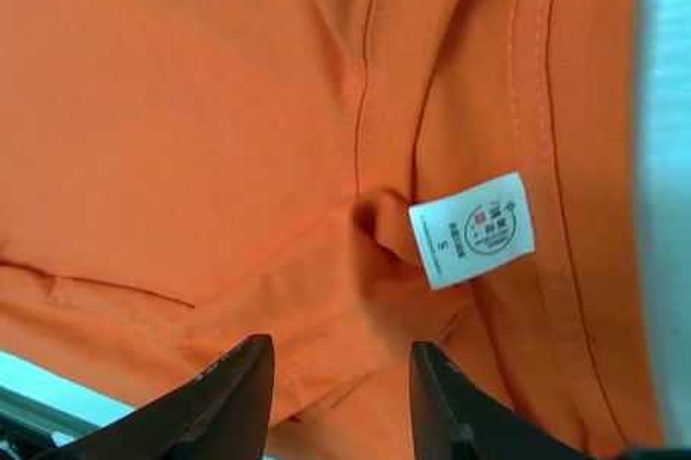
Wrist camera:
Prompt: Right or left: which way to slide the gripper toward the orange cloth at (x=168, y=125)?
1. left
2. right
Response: 1

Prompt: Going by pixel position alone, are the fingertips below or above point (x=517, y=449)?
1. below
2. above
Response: 2

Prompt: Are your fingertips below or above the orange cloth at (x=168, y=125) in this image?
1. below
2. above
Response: 1

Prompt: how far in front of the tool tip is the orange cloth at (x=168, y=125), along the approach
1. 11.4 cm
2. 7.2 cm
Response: 1

